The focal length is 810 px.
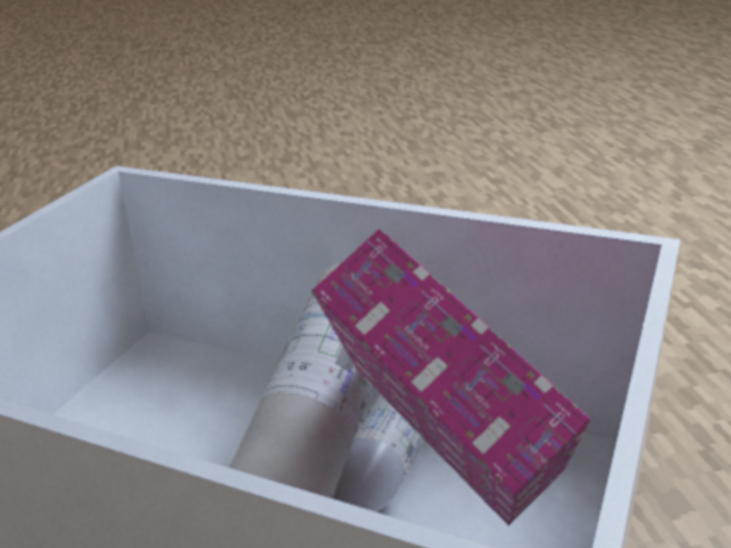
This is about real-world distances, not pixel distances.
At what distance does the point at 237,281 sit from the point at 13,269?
0.795 ft

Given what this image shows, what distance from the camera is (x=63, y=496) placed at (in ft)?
1.763

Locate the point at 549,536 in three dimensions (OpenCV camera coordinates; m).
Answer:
(0.156, 0.224, 0.707)

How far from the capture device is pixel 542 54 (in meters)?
2.121

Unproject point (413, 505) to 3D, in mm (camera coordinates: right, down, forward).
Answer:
(43, 210, 740)

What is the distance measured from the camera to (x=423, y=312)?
506 mm

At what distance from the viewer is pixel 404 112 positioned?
1.749 m

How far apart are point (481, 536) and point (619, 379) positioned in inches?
7.91

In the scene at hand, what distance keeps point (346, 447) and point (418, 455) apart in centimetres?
14.4

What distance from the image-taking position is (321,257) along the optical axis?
2.783 feet

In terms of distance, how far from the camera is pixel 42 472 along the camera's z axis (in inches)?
21.02

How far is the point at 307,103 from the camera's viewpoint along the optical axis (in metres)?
1.838

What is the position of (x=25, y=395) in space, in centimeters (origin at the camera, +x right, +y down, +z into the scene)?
(-35.4, 12.6, 82.2)

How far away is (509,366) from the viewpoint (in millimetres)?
487

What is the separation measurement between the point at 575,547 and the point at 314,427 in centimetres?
24.5

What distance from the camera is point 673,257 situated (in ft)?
2.239
